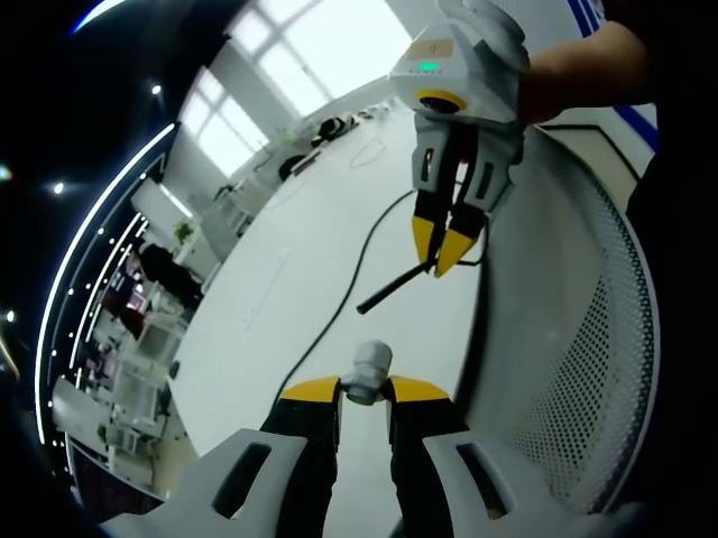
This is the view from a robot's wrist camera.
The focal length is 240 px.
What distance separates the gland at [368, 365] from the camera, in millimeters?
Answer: 106 mm
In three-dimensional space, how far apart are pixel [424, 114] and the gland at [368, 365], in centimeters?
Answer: 16.6 cm
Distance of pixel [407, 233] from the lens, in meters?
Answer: 0.493 m
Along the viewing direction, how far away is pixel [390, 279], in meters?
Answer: 0.444 m
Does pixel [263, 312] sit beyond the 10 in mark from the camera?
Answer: Yes
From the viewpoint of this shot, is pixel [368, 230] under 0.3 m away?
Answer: No
